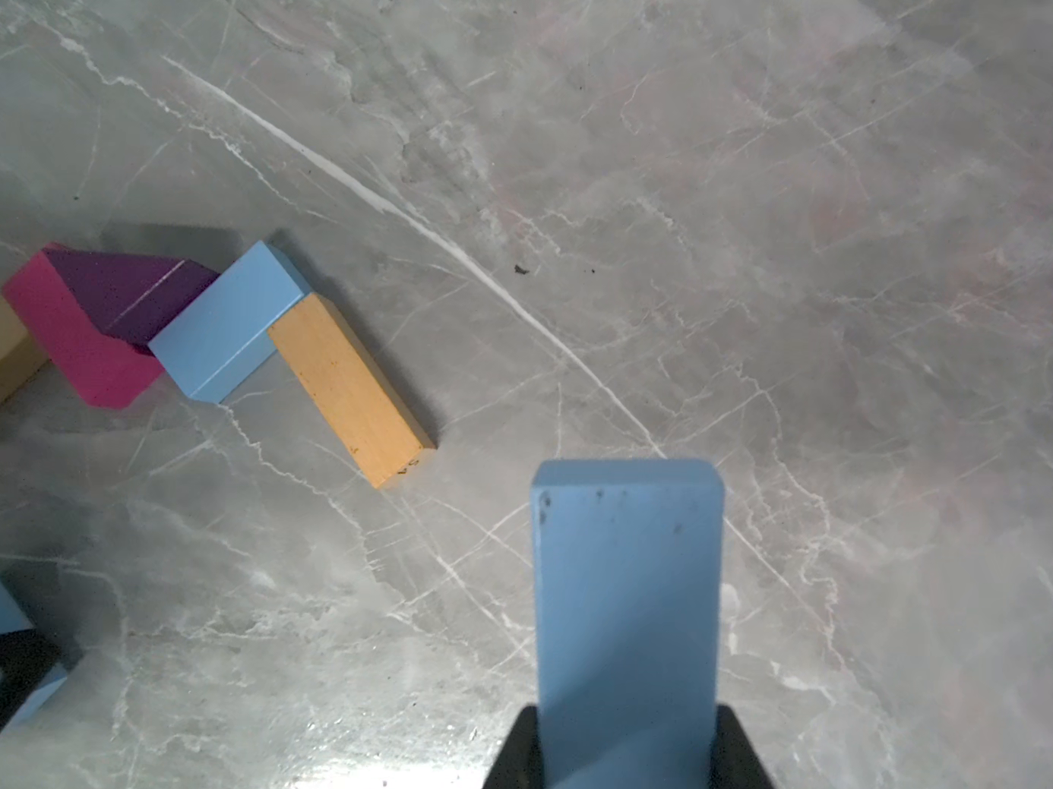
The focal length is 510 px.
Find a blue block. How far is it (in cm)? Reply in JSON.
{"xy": [627, 520], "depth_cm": 7.6}
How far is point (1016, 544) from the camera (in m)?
0.20
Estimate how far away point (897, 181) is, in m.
0.21
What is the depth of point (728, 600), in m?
0.20
